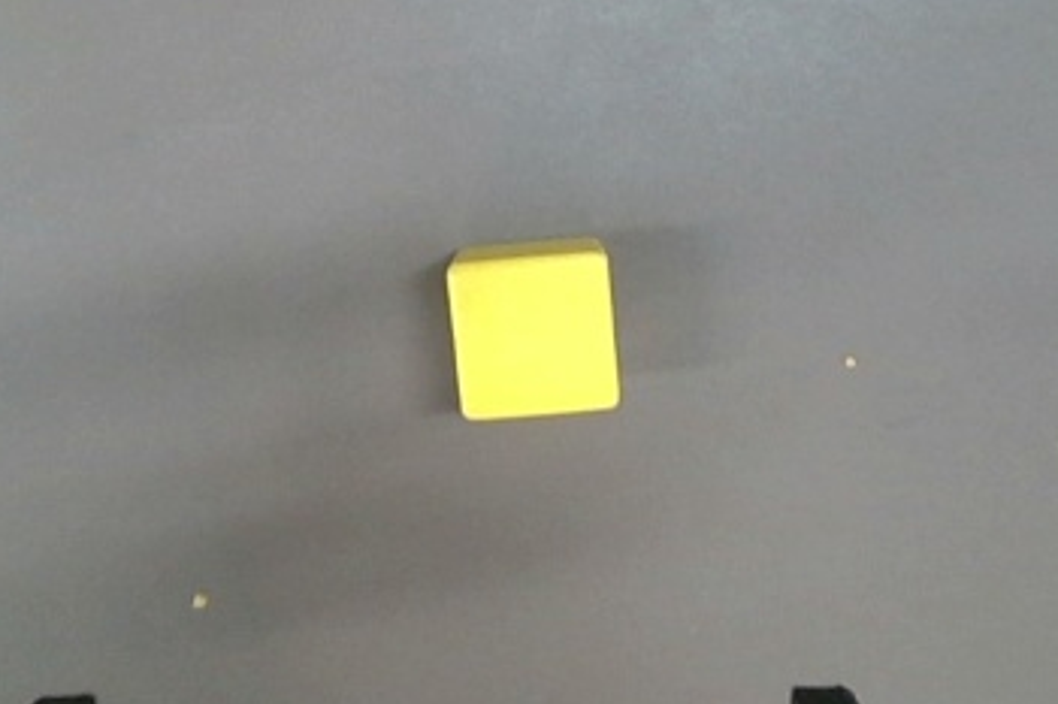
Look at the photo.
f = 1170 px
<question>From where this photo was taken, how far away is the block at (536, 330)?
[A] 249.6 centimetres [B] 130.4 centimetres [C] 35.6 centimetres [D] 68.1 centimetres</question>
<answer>[C] 35.6 centimetres</answer>
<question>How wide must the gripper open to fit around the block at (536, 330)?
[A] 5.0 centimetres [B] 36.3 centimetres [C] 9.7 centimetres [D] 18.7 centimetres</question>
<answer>[A] 5.0 centimetres</answer>
